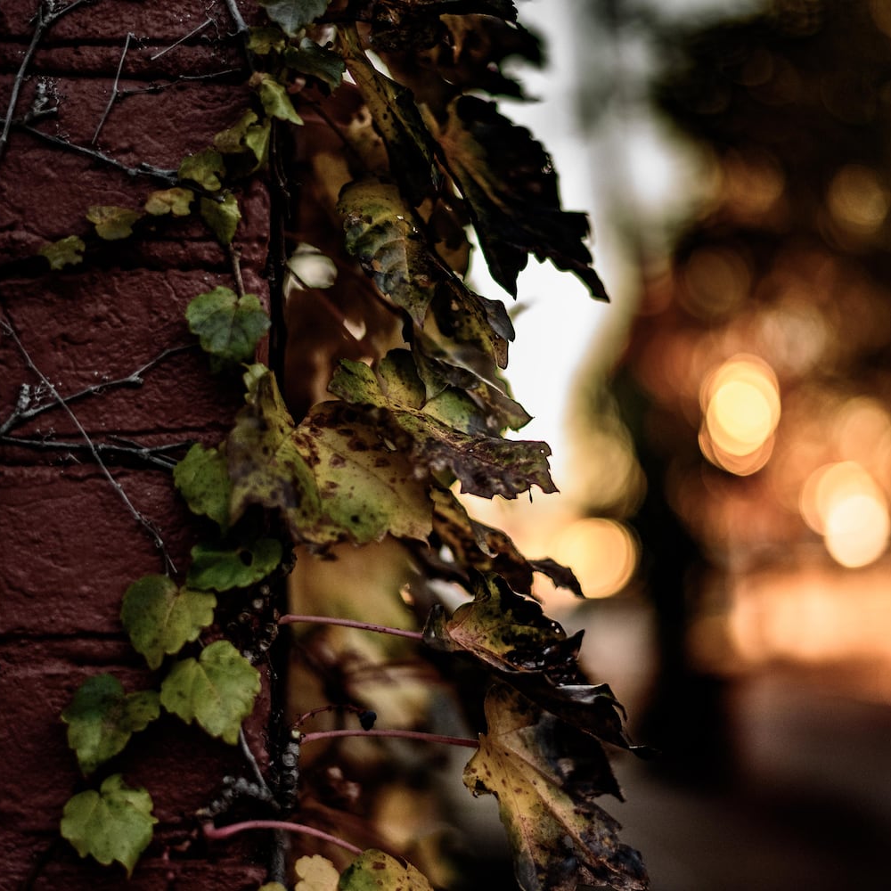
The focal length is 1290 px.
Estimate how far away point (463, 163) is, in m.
0.51
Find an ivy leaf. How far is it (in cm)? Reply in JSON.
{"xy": [442, 429], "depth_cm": 46.2}
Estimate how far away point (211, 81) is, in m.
0.47
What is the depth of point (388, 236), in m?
0.47
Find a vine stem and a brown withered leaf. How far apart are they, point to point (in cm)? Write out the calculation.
Vine stem: at (393, 735), depth: about 47.6 cm
Brown withered leaf: at (511, 195), depth: about 51.2 cm
Difference in the image plane: about 21.1 cm
Depth difference = 51.2 - 47.6 = 3.6 cm
Straight-line distance = sqrt(difference in the image plane^2 + depth difference^2) = sqrt(21.1^2 + 3.6^2) = 21.4 cm
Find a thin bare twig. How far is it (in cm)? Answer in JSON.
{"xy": [90, 445], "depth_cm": 45.6}
